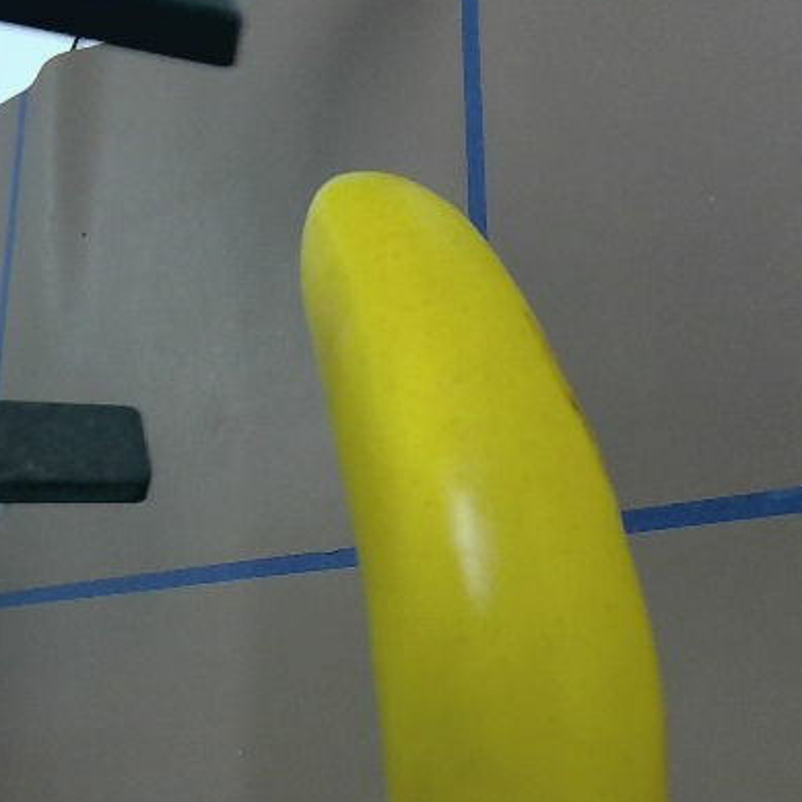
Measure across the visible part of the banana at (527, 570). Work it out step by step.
Physical span ≈ 3.2 cm
Edge pixels: (368, 591), (630, 557)
Apparent span = √((630 - 368)² + (591 - 557)²) = 264 px
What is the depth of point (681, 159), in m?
0.430
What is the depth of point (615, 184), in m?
0.446
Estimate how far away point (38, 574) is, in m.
0.626
